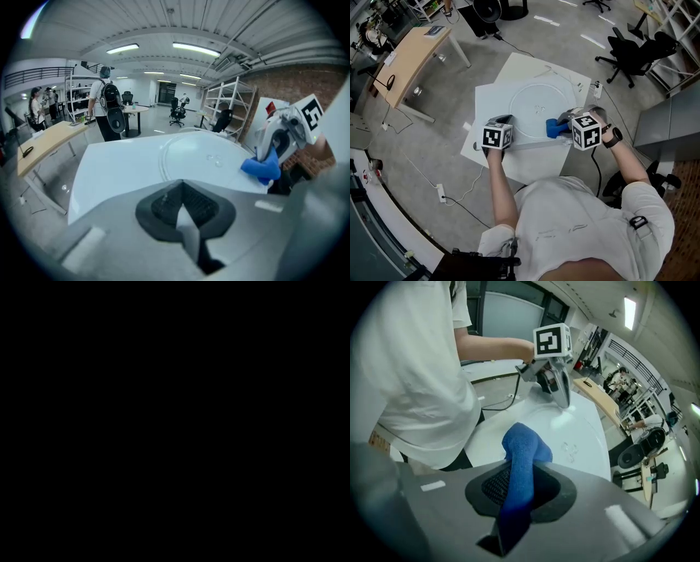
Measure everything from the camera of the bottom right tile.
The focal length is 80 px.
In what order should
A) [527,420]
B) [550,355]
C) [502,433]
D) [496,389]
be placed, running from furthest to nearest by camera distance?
[496,389]
[502,433]
[527,420]
[550,355]

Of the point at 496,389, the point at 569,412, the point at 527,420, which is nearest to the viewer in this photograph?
the point at 527,420

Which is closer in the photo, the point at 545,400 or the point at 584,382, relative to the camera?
the point at 545,400

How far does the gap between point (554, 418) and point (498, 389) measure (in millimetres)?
1751

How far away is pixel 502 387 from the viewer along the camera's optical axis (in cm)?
174.6

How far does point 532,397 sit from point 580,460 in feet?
0.70

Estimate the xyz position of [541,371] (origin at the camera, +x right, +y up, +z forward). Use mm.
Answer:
(43, 116, 186)

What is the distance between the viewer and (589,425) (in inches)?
8.89

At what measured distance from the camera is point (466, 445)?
13.97 inches

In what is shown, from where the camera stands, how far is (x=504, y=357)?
23.5cm

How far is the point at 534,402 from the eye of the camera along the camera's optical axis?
0.761 feet

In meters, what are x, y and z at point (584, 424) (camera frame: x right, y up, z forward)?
(0.189, -0.019, 0.222)

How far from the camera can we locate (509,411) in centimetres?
51.6

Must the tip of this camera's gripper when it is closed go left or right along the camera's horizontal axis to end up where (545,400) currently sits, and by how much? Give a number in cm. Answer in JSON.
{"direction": "right", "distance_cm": 7.0}

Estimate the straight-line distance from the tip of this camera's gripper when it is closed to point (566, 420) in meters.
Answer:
0.17

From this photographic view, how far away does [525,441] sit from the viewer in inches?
3.86

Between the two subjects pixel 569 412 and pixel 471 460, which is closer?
pixel 569 412

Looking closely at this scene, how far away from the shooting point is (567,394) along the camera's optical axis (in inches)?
7.95

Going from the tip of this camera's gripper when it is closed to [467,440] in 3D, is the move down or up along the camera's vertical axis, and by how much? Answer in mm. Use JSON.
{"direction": "down", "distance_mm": 60}

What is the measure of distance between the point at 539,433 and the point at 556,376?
136mm

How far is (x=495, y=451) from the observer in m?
0.37

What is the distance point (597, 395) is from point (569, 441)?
1412 mm

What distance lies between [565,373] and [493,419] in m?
0.42

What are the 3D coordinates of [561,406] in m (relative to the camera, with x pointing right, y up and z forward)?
(0.104, 0.032, 0.215)

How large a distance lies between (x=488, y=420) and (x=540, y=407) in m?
0.35

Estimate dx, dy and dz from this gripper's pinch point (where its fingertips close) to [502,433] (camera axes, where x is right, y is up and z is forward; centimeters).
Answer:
(-11.2, -2.9, 32.3)
